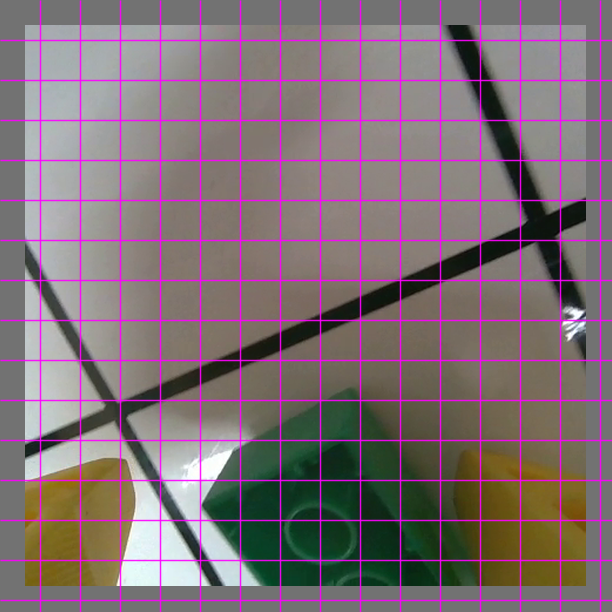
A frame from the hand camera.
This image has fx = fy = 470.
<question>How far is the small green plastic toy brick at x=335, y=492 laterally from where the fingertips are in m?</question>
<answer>0.008 metres to the right</answer>
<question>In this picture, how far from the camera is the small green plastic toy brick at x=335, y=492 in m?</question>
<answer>0.083 metres</answer>
